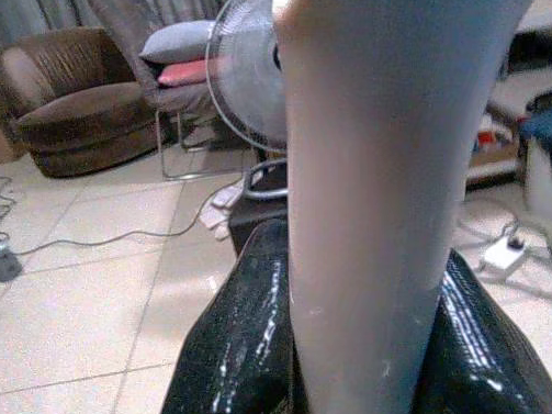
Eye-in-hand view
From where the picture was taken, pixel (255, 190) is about 108 cm away.
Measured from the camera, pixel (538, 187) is 119 cm away.
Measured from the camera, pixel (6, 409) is 103 cm away.
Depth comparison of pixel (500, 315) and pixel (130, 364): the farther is pixel (130, 364).
